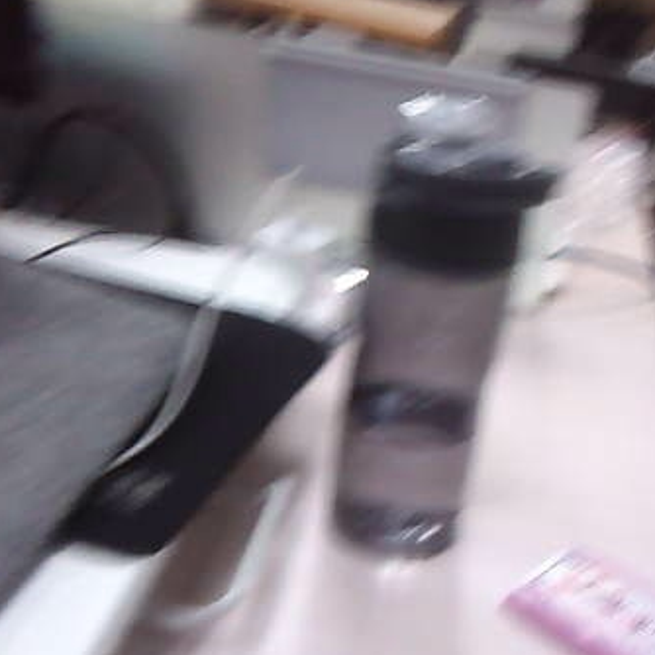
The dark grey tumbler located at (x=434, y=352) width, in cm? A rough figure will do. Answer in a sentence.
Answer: Measured across, the dark grey tumbler located at (x=434, y=352) comes to 6 cm.
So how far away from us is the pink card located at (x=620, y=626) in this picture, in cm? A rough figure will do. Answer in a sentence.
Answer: The distance between the lens and the pink card located at (x=620, y=626) is 41 cm.
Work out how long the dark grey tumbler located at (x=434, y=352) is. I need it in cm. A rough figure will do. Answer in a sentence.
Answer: Taking its longest dimension, the dark grey tumbler located at (x=434, y=352) measures about 22 cm.
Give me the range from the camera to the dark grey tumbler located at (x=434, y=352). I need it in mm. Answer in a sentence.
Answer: The estimated depth of the dark grey tumbler located at (x=434, y=352) from the camera is 392 mm.
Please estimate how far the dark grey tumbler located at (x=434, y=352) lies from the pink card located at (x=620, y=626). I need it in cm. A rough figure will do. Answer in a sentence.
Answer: Measured point to point, the dark grey tumbler located at (x=434, y=352) and the pink card located at (x=620, y=626) are 15 cm apart.
